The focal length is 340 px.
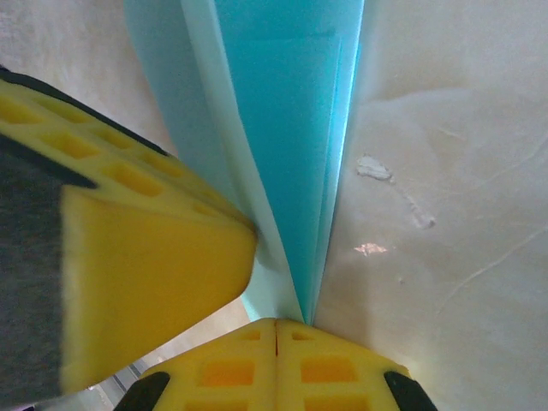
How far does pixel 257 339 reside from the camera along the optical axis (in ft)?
0.257

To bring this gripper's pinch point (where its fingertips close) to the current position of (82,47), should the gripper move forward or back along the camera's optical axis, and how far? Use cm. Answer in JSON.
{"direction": "forward", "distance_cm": 5.9}

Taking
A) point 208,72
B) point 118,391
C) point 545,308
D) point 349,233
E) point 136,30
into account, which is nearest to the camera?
point 545,308

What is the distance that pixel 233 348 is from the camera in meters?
0.074

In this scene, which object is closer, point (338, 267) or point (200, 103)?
point (338, 267)

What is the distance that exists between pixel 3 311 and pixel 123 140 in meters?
0.046

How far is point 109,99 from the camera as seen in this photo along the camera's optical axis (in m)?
0.144

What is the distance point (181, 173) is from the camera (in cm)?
8.5

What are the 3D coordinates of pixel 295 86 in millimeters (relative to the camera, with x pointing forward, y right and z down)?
(74, 5, -27)

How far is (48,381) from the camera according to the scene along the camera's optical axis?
0.052 meters

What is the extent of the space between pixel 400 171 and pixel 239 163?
45 mm

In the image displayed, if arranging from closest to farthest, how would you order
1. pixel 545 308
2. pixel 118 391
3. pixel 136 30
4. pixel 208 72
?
pixel 545 308 < pixel 208 72 < pixel 136 30 < pixel 118 391

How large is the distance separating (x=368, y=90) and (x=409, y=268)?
35 millimetres

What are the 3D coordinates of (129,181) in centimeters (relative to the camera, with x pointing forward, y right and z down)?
(6.6, -2.8, -0.5)

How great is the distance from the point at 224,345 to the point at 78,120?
0.062 metres

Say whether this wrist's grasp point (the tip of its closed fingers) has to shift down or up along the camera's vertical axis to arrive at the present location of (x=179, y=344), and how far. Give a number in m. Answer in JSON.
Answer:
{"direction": "down", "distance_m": 0.022}

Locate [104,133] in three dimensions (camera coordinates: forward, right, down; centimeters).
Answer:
(8.0, -4.0, -1.8)

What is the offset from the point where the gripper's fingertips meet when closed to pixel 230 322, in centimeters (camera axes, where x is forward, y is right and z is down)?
(1.9, -1.5, 0.2)

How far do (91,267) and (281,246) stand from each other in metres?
0.047

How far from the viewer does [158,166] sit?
0.269ft

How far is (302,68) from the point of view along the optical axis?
0.234ft

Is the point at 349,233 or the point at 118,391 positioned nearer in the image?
the point at 349,233

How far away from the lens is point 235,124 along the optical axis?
90 millimetres

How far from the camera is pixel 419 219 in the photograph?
0.062m

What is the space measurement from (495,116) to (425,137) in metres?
0.011

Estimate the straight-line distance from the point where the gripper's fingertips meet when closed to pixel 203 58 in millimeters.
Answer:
81
